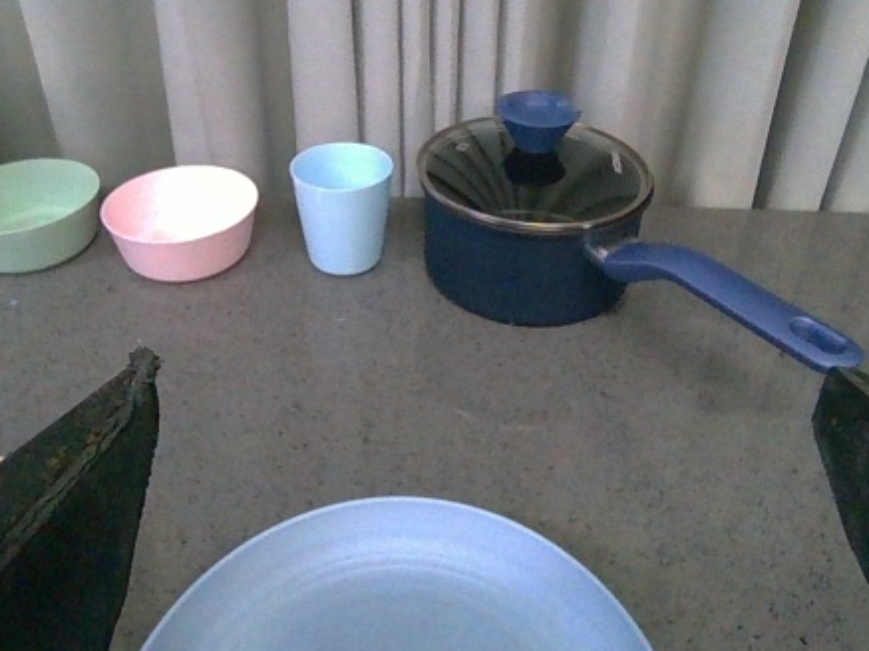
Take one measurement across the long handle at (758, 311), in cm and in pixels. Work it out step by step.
Real size ≈ 15.4 cm
Opposite edges: (615, 247), (862, 358)
Apparent size = √((862 − 615)² + (358 − 247)²) = 271 px
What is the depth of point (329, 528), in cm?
37.7
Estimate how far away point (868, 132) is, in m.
0.66
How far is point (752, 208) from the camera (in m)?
0.71
